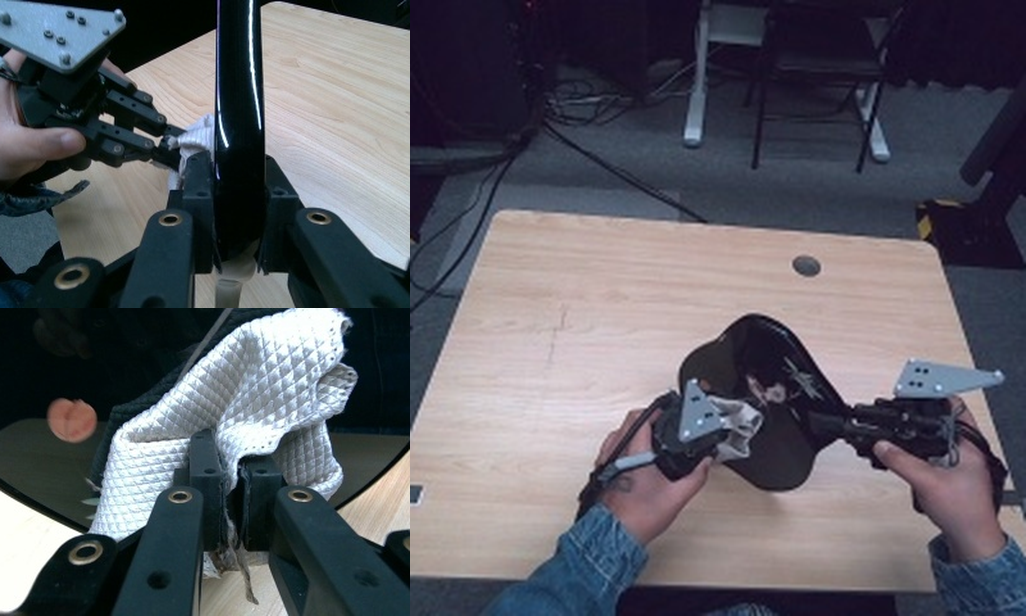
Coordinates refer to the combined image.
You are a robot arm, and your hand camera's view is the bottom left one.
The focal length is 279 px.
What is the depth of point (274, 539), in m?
0.081
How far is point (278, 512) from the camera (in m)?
0.074
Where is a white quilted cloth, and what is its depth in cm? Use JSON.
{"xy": [253, 404], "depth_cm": 9.4}
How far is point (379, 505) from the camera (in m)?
0.185
